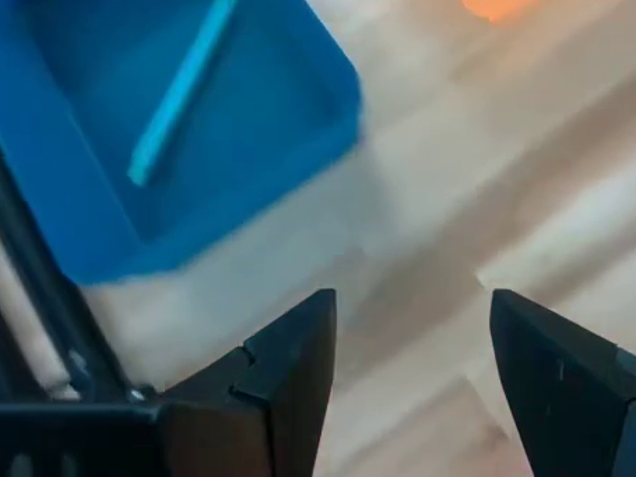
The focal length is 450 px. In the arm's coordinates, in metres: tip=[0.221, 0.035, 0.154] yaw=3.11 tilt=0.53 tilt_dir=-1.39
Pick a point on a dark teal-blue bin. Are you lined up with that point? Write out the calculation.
Dark teal-blue bin: at (67, 45)
Going straight down, the gripper lands at: (432, 311)
Offset right in the image ≈ -0.264 m
Offset up in the image ≈ 0.194 m
Image right, in the arm's axes = (cos(yaw), sin(yaw)) = (cos(3.11), sin(3.11)) = (-1.000, 0.032)
Image up, in the arm's axes = (-sin(yaw), cos(yaw)) = (-0.032, -1.000)
Move = offset right × image right + offset up × image up = -0.264 × (-1.000, 0.032) + 0.194 × (-0.032, -1.000) = (0.258, -0.202) m
Goal = tip + move = (0.221, 0.035) + (0.258, -0.202) = (0.479, -0.167) m
Length of the move = √(0.258² + (-0.202)²) = 0.328 m
Lined up (within 0.02 m)? 0.328 ≥ 0.02, so no
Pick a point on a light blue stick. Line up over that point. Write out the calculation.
Light blue stick: at (183, 88)
Going straight down, the gripper lands at: (432, 311)
Offset right in the image ≈ -0.166 m
Offset up in the image ≈ 0.150 m
Image right, in the arm's axes = (cos(yaw), sin(yaw)) = (cos(3.11), sin(3.11)) = (-1.000, 0.032)
Image up, in the arm's axes = (-sin(yaw), cos(yaw)) = (-0.032, -1.000)
Move = offset right × image right + offset up × image up = -0.166 × (-1.000, 0.032) + 0.150 × (-0.032, -1.000) = (0.161, -0.155) m
Goal = tip + move = (0.221, 0.035) + (0.161, -0.155) = (0.382, -0.120) m
Length of the move = √(0.161² + (-0.155)²) = 0.223 m
Lined up before moving (within 0.02 m)? 0.223 ≥ 0.02, so no
